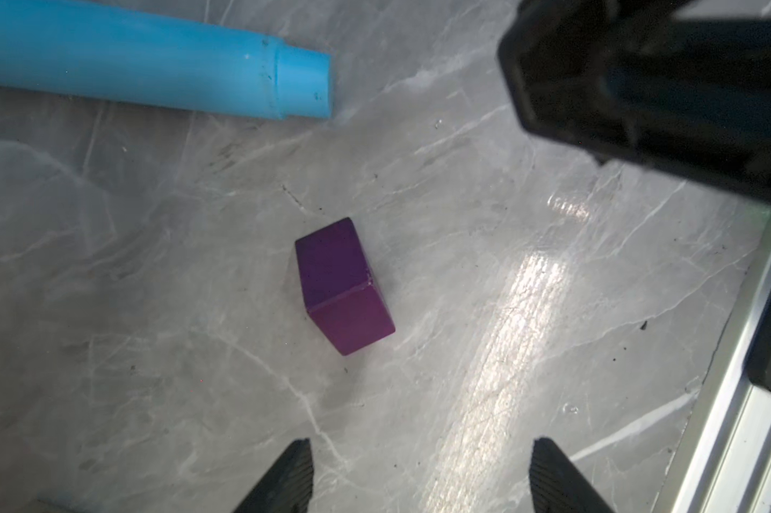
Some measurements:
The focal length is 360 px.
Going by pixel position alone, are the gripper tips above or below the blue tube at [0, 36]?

below

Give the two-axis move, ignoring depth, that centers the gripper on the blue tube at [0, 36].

left by 14.8 cm, up by 9.5 cm

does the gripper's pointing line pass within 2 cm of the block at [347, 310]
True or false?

false

